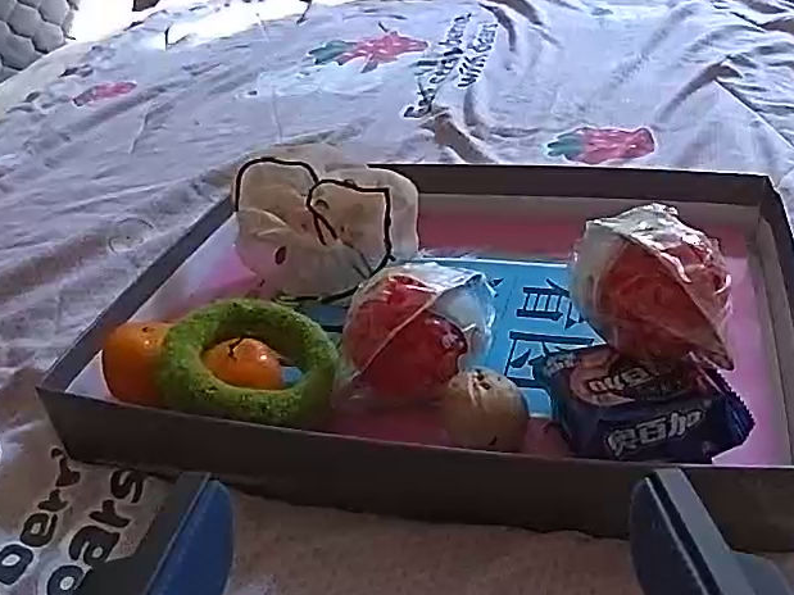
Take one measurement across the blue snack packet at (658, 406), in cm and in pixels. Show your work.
Actual size ≈ 7.0 cm
Edges: (550, 397), (750, 415)
Size in pixels = sqrt((750 - 550)^2 + (415 - 397)^2) = 201 px
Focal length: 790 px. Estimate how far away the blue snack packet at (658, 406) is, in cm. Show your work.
Distance from the camera = focal length * actual size / size in pixels = 790 * 7.0 / 201 = 27.5 cm
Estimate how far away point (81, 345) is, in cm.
32.5
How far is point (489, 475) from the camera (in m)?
0.246
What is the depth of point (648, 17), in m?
0.741
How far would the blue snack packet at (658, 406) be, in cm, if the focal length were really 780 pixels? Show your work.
Distance from the camera = focal length * actual size / size in pixels = 780 * 7.0 / 201 = 27.2 cm
